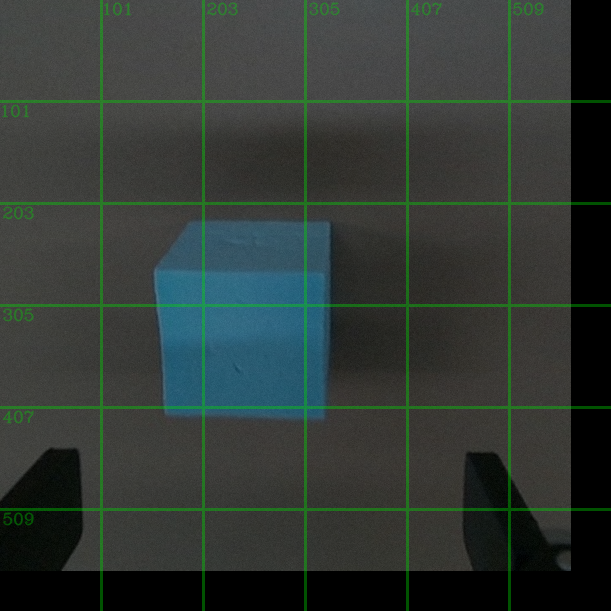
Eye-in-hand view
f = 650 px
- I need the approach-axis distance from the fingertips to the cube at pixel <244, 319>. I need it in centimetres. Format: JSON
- {"answer_cm": 5.8}
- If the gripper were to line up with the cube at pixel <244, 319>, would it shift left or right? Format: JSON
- {"answer": "left"}
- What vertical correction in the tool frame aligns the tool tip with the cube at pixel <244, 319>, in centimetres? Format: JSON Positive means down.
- {"down_cm": -2.3}
